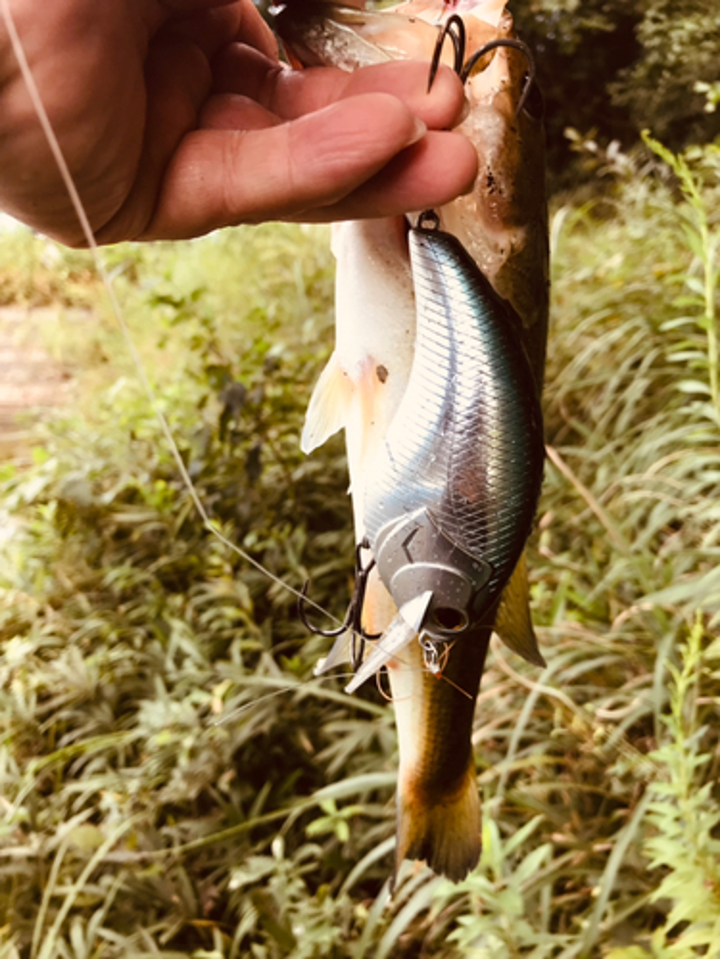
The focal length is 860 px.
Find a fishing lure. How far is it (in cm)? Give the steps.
Pixel: (450, 442)
Edges: (427, 666), (496, 39)
Apparent span = √((496 − 427)² + (666 − 39)²) = 631 px
True span ≈ 13.0 cm
Depth = focal length × true span / apparent span = 860 × 13.0 / 631 = 17.7 cm
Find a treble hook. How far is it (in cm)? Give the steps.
Pixel: (352, 608)
Edges: (354, 668), (365, 537)
Apparent span = √((365 − 354)² + (668 − 537)²) = 131 px
True span ≈ 2.9 cm
Depth = focal length × true span / apparent span = 860 × 2.9 / 131 = 19.0 cm
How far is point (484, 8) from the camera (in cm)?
19.2
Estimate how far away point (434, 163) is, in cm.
17.6
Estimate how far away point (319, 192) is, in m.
0.18
